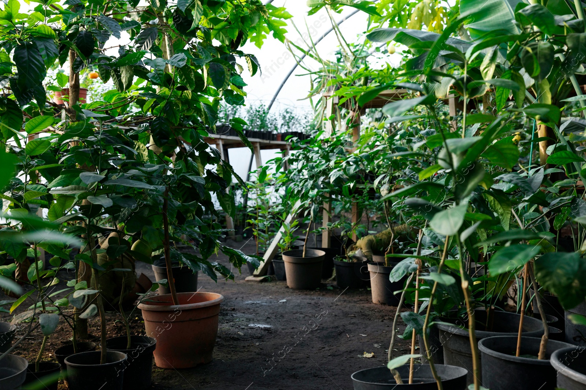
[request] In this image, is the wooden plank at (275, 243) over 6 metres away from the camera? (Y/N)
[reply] N
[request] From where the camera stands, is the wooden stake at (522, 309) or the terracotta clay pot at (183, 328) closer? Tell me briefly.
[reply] I'd say the wooden stake.
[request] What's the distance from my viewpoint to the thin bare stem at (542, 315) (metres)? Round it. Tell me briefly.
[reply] That's 1.9 metres.
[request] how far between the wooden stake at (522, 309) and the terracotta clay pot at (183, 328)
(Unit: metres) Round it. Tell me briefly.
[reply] About 1.5 metres, straight-line.
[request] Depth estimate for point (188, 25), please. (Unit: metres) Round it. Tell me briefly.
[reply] I'd estimate 2.3 metres.
